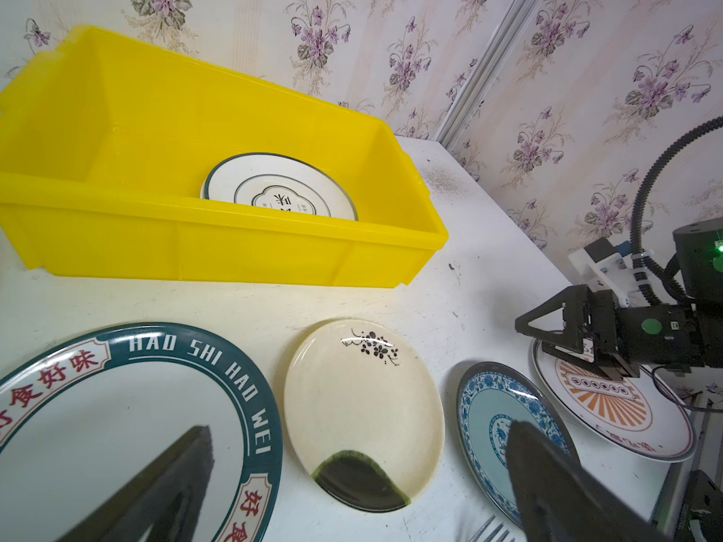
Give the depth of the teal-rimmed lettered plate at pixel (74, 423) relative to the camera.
About 19.4 centimetres from the camera.
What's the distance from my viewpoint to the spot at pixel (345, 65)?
Roughly 58.8 centimetres.
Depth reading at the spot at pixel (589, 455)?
I'd say 35.5 centimetres.
